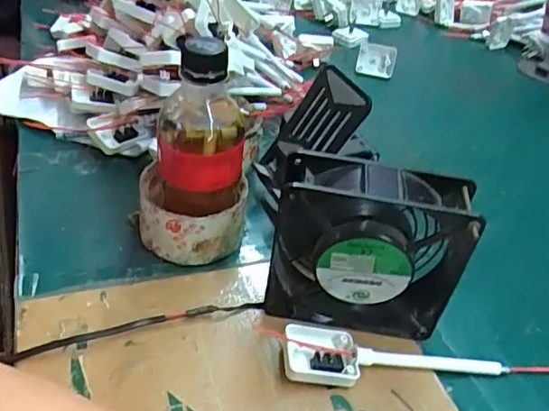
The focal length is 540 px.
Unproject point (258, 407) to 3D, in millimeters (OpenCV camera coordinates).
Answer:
(-10, 125, 330)

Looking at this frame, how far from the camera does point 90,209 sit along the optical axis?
44.6 cm

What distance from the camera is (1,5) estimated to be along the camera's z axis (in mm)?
952

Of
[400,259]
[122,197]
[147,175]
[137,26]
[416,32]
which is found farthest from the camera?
[416,32]

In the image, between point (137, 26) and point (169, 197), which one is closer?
point (169, 197)

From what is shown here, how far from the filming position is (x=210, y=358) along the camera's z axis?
0.354 m

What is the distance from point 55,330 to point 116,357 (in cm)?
4.6

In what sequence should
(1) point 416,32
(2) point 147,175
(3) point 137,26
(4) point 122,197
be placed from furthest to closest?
(1) point 416,32
(3) point 137,26
(4) point 122,197
(2) point 147,175

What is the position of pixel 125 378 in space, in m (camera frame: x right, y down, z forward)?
(-0.093, 0.108, 0.333)

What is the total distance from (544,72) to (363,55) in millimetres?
262

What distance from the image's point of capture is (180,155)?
13.90 inches

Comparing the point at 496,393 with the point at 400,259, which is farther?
the point at 496,393

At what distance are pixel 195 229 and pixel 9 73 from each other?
0.315 meters

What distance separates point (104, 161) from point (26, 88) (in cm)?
12.5

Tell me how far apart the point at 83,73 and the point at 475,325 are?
1.347ft

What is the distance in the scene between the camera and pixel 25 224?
0.428 m

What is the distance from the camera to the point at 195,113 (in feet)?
1.181

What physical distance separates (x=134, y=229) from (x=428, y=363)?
0.803 ft

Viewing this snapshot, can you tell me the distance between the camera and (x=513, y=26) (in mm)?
800

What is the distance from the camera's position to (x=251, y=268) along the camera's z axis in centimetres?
42.0

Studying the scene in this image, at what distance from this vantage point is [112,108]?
499 mm

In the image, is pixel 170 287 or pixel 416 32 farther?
pixel 416 32

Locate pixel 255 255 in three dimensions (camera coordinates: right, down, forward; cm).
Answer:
(-1.5, 4.1, 43.7)
